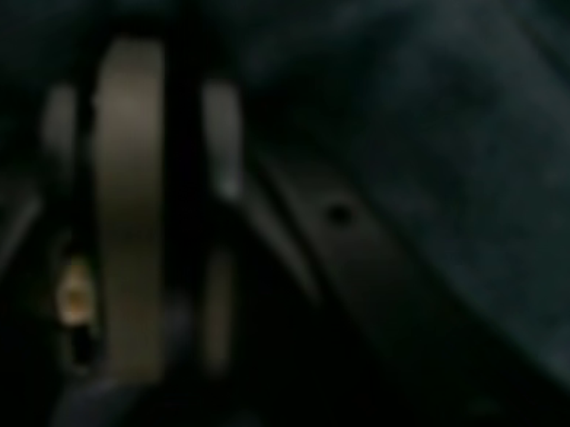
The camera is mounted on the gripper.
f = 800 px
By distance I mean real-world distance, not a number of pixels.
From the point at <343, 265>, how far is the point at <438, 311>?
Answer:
roughly 0.009 meters
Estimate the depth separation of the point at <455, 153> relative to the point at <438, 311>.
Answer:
roughly 0.039 meters
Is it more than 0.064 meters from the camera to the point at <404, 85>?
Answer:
yes
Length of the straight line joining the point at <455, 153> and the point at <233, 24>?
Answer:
roughly 0.033 meters
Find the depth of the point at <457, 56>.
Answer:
roughly 0.105 meters
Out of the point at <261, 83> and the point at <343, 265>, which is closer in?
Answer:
the point at <343, 265>
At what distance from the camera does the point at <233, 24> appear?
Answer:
roughly 0.102 meters
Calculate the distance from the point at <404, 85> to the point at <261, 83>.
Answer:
roughly 0.018 meters
